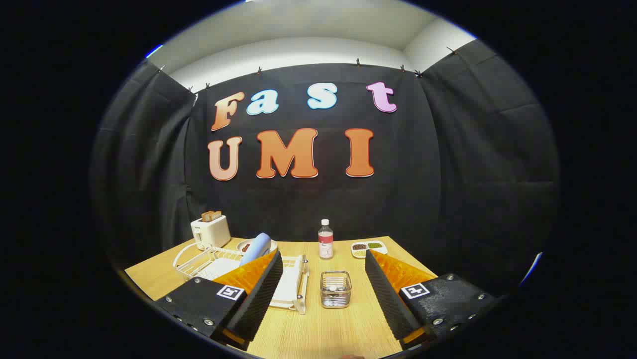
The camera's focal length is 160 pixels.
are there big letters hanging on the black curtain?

yes, there are

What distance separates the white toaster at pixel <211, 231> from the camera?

57.4 cm

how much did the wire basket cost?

i can't tell its price from the photo.

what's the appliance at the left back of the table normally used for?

toasting bread

